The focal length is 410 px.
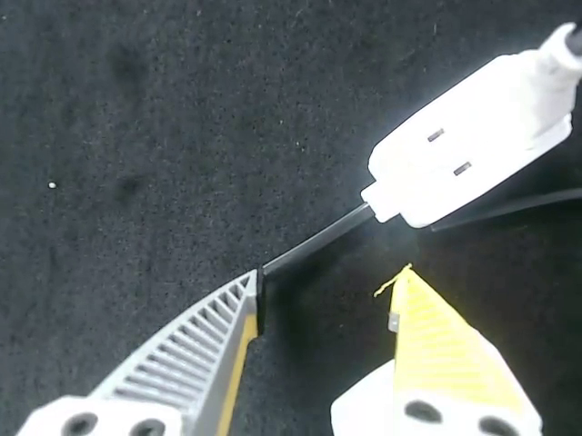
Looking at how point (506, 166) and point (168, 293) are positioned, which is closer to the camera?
point (506, 166)

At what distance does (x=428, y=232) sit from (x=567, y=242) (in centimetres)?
4.2

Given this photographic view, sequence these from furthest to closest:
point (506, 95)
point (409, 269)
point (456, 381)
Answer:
point (409, 269) → point (506, 95) → point (456, 381)

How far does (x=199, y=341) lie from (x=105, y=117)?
0.314ft

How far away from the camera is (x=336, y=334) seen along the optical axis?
13.5 cm

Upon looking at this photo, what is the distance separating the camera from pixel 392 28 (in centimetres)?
14.2

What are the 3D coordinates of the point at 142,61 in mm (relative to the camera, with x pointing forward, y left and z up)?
(152, 50, 55)

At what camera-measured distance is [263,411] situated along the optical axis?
13.6cm

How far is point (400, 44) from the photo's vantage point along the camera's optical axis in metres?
0.142

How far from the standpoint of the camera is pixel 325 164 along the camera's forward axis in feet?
0.462

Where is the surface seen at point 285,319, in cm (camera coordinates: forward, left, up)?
(13.8, -0.1, -3.6)

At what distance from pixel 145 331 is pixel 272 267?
0.049 meters

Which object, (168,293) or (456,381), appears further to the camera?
(168,293)

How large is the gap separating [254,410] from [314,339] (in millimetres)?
30

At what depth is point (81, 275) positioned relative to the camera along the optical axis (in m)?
0.146

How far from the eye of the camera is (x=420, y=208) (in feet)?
0.401

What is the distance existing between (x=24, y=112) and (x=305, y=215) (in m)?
0.112

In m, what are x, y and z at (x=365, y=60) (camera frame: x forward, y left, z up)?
(0.142, -0.029, 0.052)

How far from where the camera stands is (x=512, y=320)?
0.130 m

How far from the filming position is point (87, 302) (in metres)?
0.145

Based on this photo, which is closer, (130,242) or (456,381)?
(456,381)

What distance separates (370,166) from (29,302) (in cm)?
12.7

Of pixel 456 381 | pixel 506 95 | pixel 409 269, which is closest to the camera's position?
pixel 456 381
